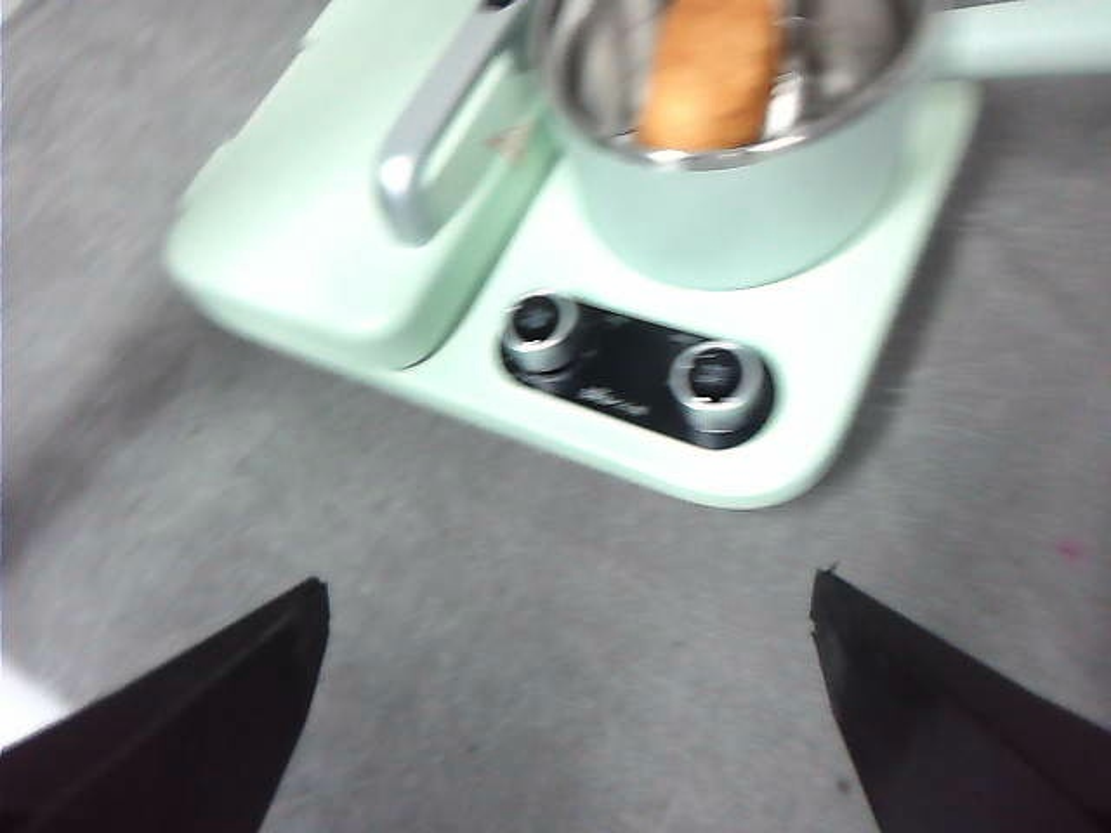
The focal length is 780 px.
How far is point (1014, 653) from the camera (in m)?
0.31
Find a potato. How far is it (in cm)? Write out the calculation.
Location: (709, 70)
Edge pixels: (651, 62), (773, 87)
Apparent size = √((773 - 651)² + (87 - 62)²) = 125 px
Actual size ≈ 4.9 cm
Depth = focal length × actual size / apparent size = 780 × 4.9 / 125 = 30.6 cm
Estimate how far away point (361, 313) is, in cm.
35.8
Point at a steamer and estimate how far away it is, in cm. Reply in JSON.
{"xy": [736, 191], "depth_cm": 29.4}
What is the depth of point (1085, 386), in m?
0.35
